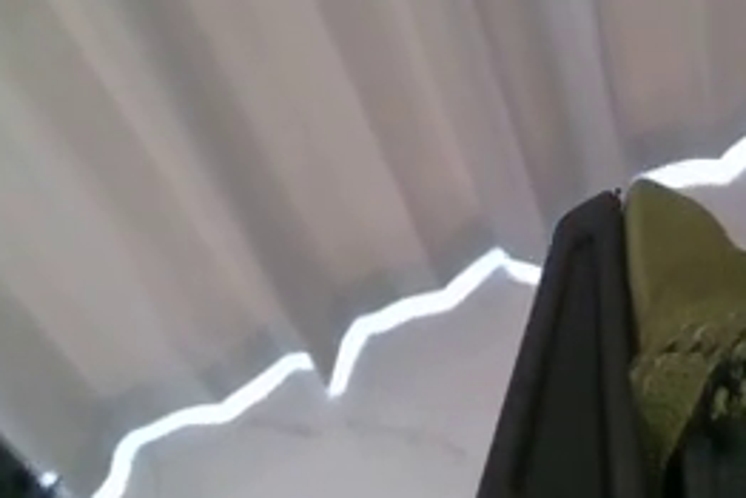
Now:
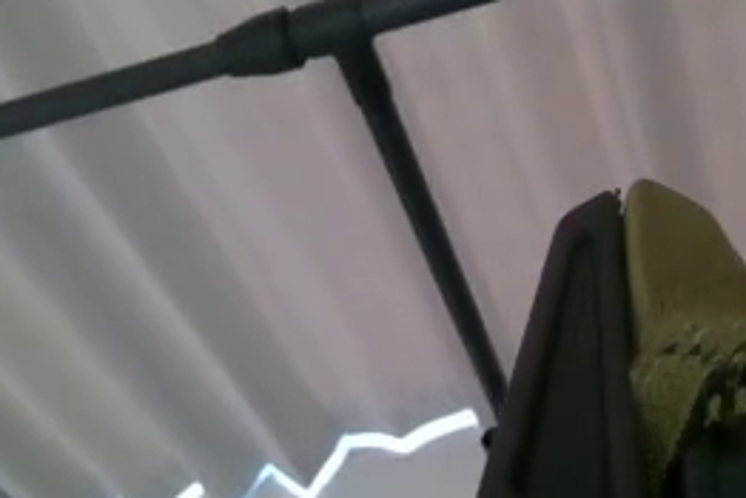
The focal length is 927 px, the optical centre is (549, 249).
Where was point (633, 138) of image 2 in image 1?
[152, 96]
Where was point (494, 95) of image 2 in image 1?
out of view
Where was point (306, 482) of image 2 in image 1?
out of view
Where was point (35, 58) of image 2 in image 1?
out of view
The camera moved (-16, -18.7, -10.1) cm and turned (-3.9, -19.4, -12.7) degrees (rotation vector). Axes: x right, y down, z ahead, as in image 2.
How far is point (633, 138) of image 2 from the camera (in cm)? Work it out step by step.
Same point in image 1: (152, 96)
Lens distortion: small
Corrected for the turn = (152, 96) rotated by (3.9, 19.4, 12.7) degrees = (529, -2)
Shift in y = -2 - 138 = -140 px
Pixels from centre = -2 - 249 = -251 px
Depth = (focal length * move down - pixels from centre * move ahead) / shift = (927 * (-18.7) - (-251) * (-10.1)) / (-140) = (-17334.9 - 2535.1) / (-140) = -19870 / (-140) = 141.9 cm
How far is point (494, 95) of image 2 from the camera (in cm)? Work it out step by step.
Same point in image 1: out of view, so can't triangulate
Estimated depth ~ 135.0 cm
